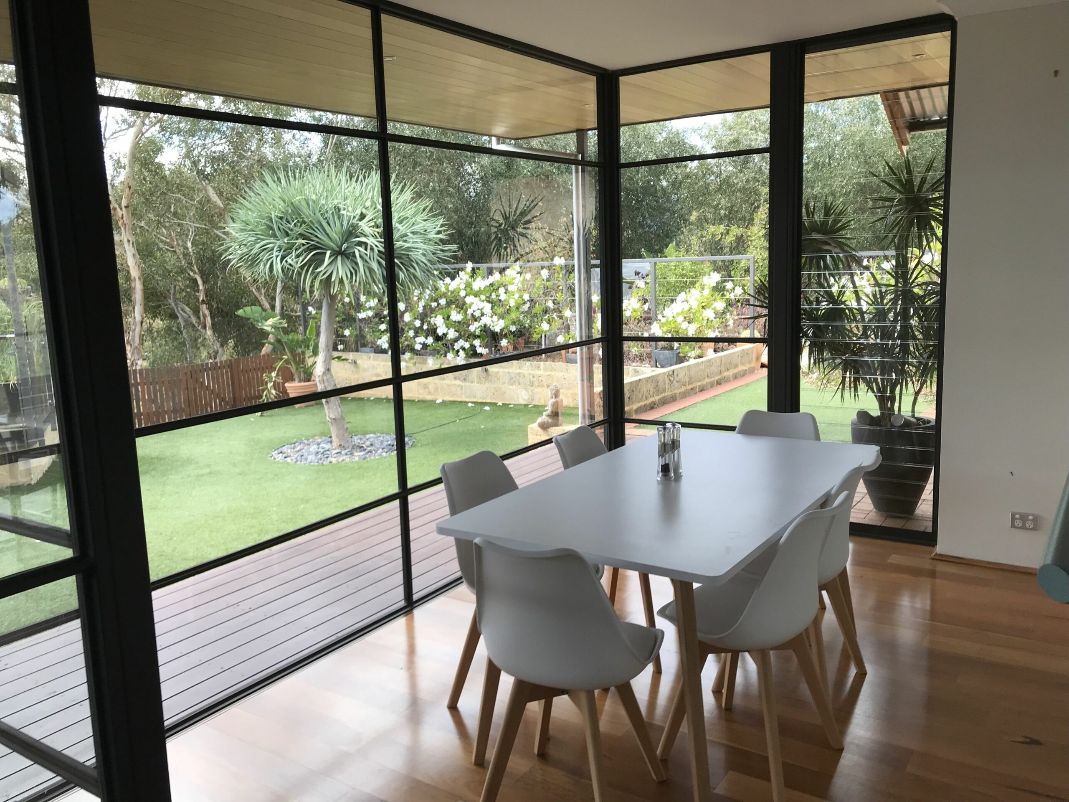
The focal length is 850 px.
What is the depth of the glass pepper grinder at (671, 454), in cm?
344.1
